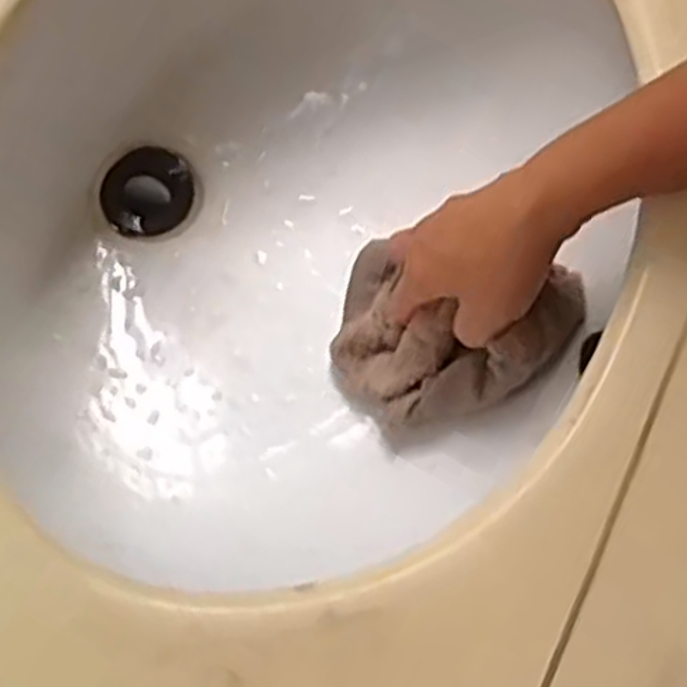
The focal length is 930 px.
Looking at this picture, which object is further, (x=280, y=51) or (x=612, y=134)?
(x=280, y=51)

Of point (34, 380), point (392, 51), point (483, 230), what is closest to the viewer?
point (483, 230)

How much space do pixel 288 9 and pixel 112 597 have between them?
0.392m

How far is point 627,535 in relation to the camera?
411 millimetres

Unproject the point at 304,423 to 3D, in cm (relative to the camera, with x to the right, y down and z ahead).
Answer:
(-2.4, 4.5, 54.9)

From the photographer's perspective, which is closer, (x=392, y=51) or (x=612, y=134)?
(x=612, y=134)

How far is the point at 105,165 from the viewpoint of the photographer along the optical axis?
0.599 metres

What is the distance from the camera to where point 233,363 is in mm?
567

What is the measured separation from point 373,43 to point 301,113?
66 mm

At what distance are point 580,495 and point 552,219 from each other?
0.381ft

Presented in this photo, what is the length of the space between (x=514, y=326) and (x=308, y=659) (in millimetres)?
176

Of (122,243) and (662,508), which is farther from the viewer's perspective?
(122,243)

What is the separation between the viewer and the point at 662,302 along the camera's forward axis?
1.402ft

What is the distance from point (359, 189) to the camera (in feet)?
1.950

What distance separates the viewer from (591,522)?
40.5 centimetres

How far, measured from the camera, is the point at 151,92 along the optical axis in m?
0.606

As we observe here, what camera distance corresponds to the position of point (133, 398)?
1.804 ft

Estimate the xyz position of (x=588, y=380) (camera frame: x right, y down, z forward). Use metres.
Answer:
(0.105, 0.014, 0.418)

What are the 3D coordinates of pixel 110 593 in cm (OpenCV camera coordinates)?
(-9.4, 9.8, 38.4)

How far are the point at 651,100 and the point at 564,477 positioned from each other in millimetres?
158

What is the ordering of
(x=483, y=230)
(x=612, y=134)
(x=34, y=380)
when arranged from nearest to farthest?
(x=612, y=134) < (x=483, y=230) < (x=34, y=380)

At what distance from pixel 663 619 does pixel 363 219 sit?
28.8 centimetres

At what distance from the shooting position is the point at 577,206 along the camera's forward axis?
40.7 centimetres
